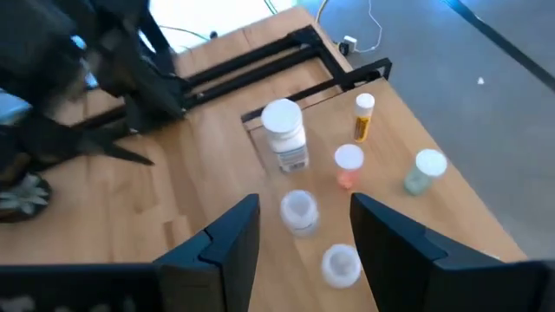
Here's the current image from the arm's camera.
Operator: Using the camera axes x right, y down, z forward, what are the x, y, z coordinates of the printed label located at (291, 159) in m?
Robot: (0.009, 0.002, 0.301)
